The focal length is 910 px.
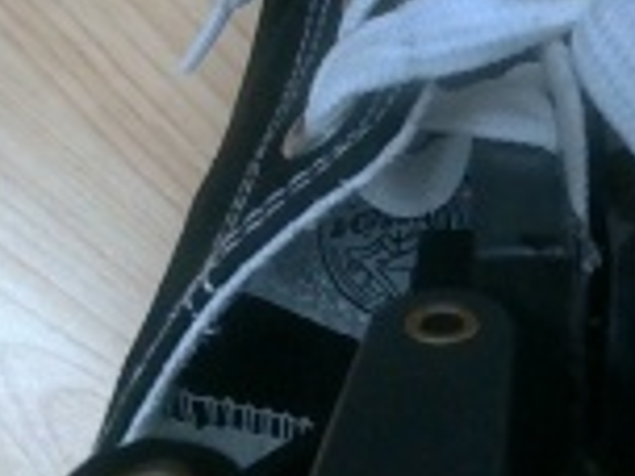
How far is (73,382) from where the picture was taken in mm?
210

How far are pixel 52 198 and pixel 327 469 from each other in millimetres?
171

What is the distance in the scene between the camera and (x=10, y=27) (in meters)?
0.227

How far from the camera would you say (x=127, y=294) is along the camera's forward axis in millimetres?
212

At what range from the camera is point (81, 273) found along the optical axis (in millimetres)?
214

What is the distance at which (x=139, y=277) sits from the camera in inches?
8.35

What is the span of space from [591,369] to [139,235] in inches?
5.75

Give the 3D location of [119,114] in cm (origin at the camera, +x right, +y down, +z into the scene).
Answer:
(-4.5, -2.9, 21.9)

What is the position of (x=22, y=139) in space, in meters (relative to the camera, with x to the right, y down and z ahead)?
(-0.066, -0.023, 0.222)

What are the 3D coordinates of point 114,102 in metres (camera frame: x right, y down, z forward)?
(-0.046, -0.032, 0.220)

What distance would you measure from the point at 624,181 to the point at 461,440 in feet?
0.130

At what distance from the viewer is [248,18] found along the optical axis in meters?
0.218

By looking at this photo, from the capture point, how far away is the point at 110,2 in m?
0.225

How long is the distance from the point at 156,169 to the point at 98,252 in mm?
22

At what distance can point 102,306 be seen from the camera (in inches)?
8.35

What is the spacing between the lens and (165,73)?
0.220 metres

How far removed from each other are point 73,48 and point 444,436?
0.185 metres
